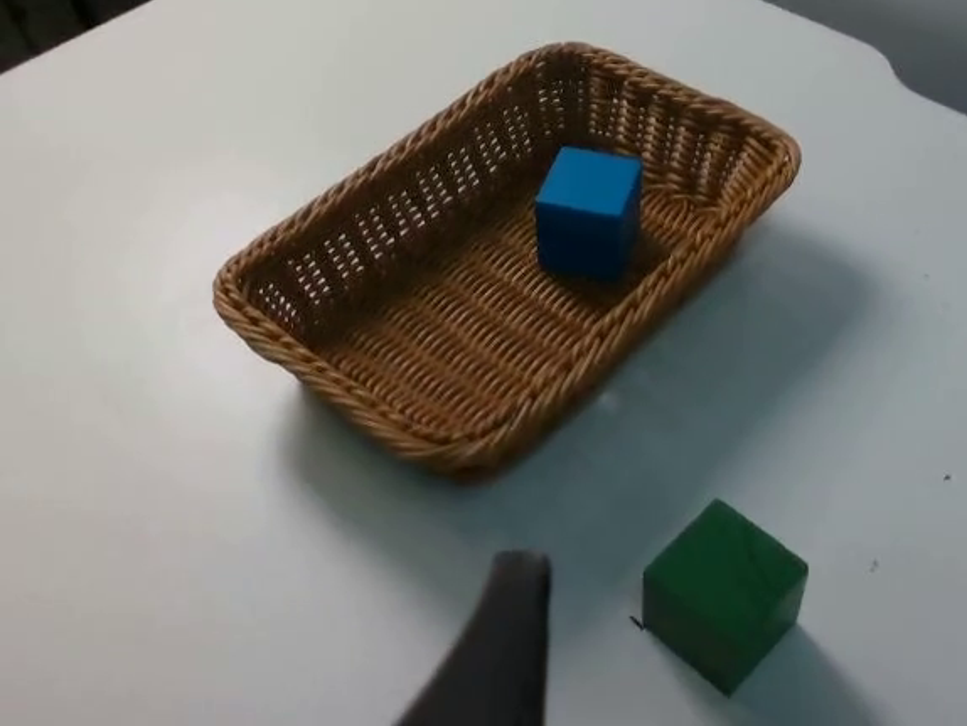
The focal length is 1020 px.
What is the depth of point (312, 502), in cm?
51.4
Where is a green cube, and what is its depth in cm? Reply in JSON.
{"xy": [723, 593], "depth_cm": 41.5}
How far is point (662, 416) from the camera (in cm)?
53.9
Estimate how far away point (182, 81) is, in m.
0.765
